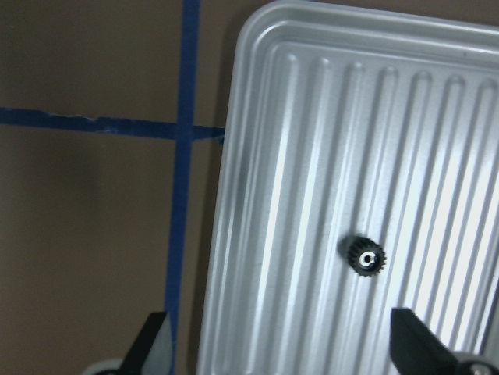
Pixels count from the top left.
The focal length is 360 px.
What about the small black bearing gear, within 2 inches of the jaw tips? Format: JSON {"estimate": false}
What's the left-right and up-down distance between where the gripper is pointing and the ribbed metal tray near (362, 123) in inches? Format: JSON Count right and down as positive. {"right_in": 2.2, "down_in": -3.5}
